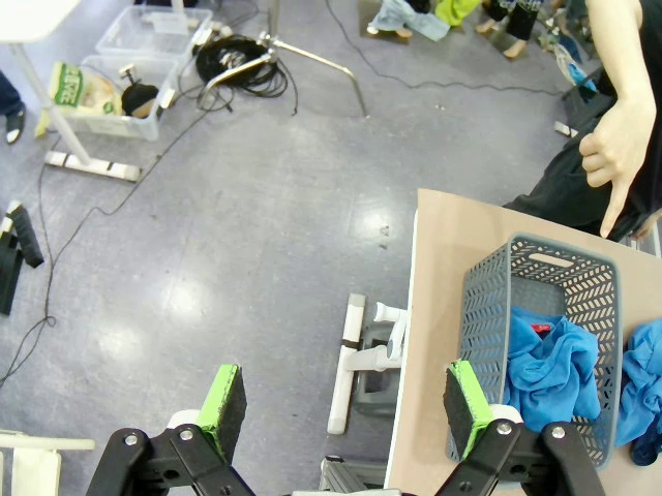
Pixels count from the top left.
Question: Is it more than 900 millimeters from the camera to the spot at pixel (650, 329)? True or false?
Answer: False.

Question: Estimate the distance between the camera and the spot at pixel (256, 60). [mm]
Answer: 1475

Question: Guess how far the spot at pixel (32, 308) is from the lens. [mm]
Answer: 1140

